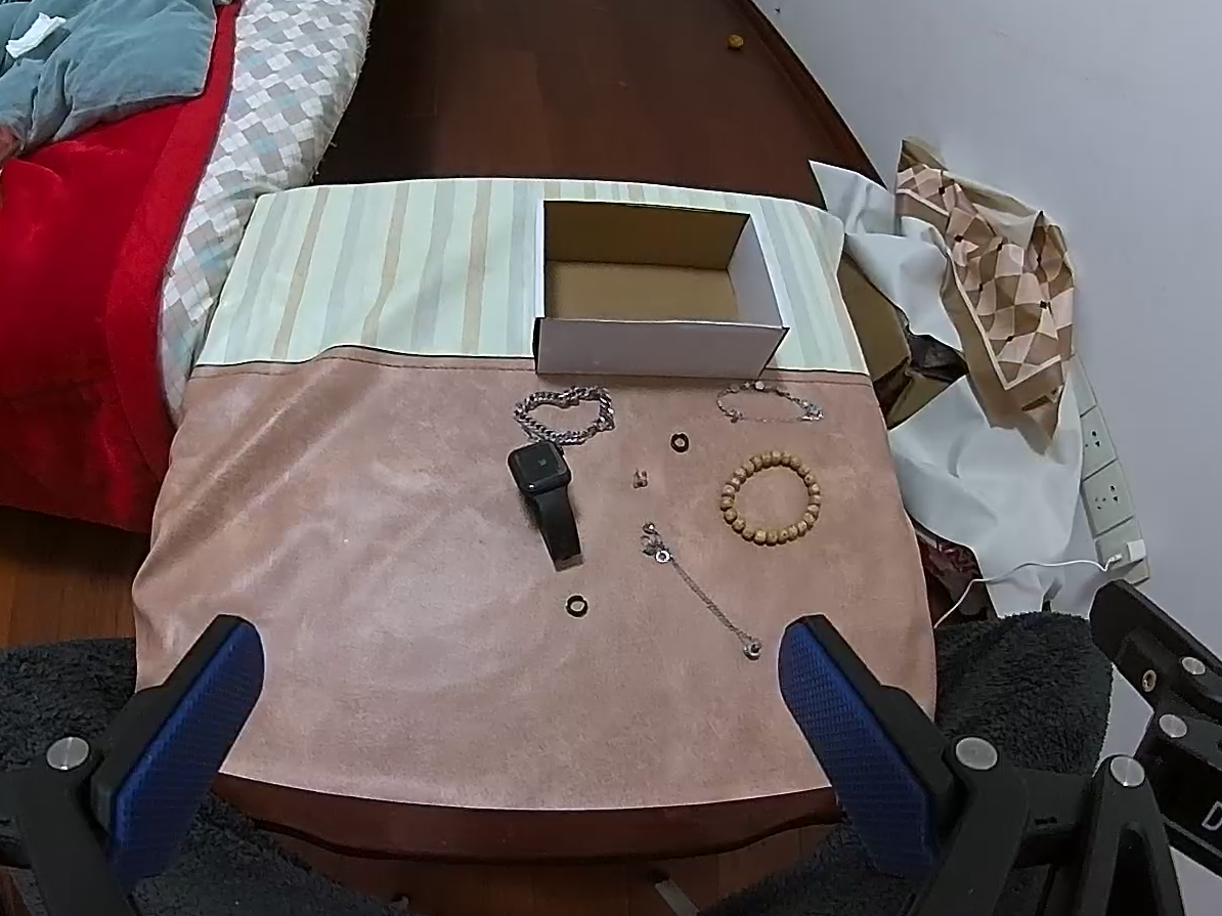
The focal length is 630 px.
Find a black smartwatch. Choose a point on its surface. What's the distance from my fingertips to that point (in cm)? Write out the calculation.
Where the fingertips would meet: at (516, 599), depth ≈ 13.1 cm
Black smartwatch: at (538, 468), depth ≈ 38.9 cm
Ahead = object depth − fingertip depth = 38.9 − 13.1 = 25.8 cm
Right of the fingertips ≈ 1.3 cm
Down from the fingertips ≈ -1.5 cm
Straight-line distance = √(ahead² + right² + down²) = √(25.8² + 1.3² + (-1.5)²) = 25.9 cm
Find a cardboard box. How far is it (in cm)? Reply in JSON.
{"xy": [663, 293], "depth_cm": 51.1}
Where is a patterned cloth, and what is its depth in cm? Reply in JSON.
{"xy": [305, 20], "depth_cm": 71.8}
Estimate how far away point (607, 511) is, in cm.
42.5
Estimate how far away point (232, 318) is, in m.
0.50
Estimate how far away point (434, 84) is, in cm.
138.1
